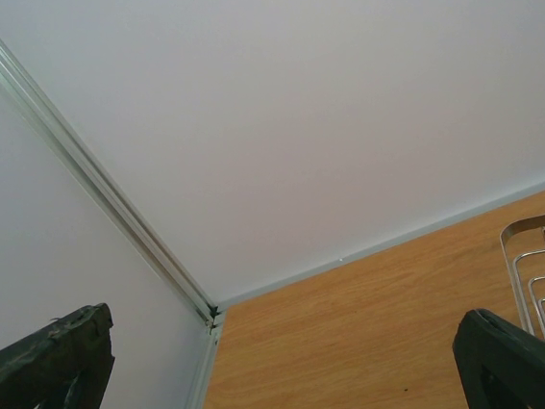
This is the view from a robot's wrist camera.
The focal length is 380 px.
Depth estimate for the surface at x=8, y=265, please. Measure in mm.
Roughly 413 millimetres
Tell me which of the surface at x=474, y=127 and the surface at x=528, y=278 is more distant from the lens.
The surface at x=474, y=127
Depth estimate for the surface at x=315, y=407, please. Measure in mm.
Roughly 418 millimetres
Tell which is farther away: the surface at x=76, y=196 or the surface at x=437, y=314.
The surface at x=76, y=196
